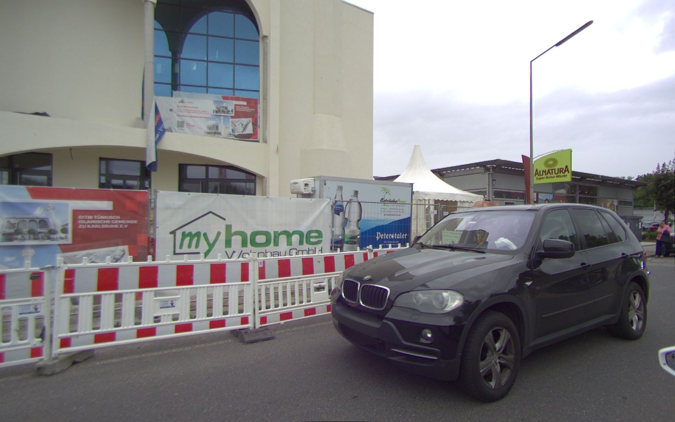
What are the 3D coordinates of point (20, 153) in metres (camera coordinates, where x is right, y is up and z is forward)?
(-11.77, 2.13, 12.75)

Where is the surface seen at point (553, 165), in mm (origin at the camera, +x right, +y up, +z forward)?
(11980, 2566, 19384)

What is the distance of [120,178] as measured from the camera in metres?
13.2

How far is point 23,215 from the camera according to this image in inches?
192

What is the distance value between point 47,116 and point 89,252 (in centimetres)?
819

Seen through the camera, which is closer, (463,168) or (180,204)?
(180,204)

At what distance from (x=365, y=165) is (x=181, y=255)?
1279 centimetres

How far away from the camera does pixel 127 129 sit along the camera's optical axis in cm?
1173

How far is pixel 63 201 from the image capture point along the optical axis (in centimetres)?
511

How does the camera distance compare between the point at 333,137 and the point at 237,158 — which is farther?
the point at 333,137

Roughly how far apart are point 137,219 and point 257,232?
2.01 metres

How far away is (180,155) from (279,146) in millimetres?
4012

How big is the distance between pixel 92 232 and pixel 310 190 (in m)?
5.02

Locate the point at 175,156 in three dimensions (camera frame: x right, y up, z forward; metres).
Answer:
(-6.66, 2.23, 13.98)

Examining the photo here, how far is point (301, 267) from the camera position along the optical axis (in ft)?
17.4

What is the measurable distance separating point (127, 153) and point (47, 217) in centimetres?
923

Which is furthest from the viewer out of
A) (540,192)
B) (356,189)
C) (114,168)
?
(540,192)

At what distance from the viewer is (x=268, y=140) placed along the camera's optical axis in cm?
1406

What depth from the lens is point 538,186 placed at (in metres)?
25.3

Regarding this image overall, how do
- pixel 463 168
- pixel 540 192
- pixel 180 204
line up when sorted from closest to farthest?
pixel 180 204 < pixel 463 168 < pixel 540 192

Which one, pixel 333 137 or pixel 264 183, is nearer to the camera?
pixel 264 183

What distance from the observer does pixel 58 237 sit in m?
5.05

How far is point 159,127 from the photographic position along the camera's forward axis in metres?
12.2
